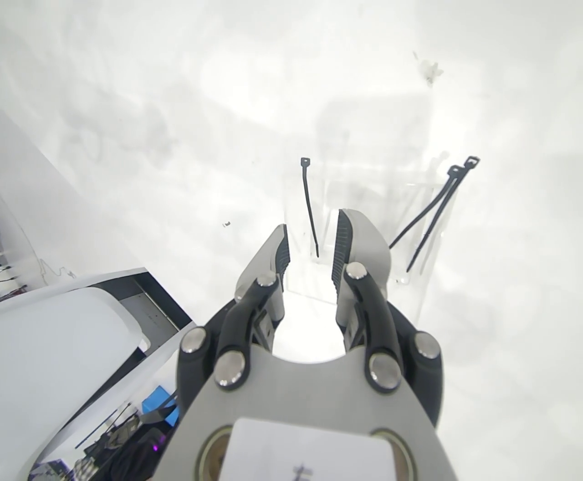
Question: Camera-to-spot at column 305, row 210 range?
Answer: Around 176 mm.

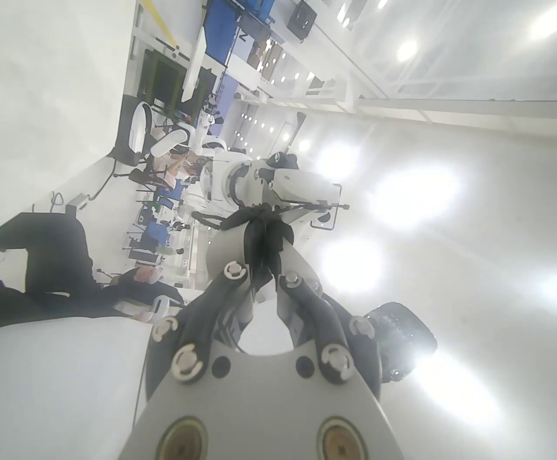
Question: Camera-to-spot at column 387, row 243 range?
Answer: Around 2710 mm.

